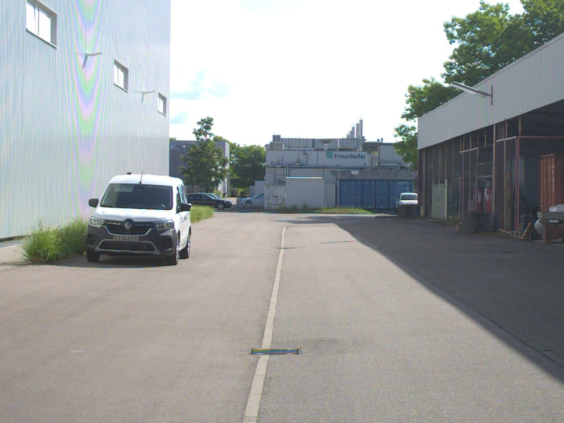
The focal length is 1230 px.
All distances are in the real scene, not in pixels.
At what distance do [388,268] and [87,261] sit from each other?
235 inches

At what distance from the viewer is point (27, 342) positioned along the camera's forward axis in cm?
1219

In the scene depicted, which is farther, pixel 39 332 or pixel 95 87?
pixel 95 87

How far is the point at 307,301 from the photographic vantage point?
17685 mm

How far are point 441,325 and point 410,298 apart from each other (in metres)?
3.60

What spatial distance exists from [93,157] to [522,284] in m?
24.2

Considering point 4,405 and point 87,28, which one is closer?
point 4,405

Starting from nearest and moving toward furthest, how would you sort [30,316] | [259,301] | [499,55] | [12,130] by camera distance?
[30,316], [259,301], [12,130], [499,55]

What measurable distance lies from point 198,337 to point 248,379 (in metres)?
2.69

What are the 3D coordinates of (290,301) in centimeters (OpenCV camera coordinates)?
(13, 129, 1775)

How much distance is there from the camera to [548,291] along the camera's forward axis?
1817 cm

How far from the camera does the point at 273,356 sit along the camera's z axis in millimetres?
12012

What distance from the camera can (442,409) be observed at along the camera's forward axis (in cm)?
878

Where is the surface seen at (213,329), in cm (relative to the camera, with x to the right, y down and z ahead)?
(-78, 133, 1399)

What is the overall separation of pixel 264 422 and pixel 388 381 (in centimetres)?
190

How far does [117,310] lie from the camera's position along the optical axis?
15.6 meters

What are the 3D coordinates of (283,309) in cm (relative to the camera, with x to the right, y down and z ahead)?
(2, 132, 1665)

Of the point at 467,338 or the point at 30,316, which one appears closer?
the point at 467,338

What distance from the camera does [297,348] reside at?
1265 cm

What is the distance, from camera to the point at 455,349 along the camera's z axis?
465 inches

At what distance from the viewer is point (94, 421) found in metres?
8.16

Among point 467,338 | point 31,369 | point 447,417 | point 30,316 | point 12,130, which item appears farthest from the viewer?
point 12,130

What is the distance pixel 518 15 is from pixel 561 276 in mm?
60873
